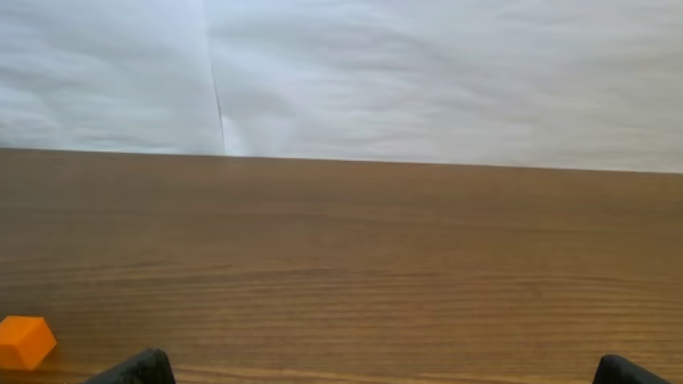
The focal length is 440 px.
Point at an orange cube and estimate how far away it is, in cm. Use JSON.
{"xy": [16, 342], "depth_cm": 29.3}
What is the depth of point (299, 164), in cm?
62.0
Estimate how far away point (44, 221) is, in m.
0.470
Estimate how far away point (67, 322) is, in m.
0.344
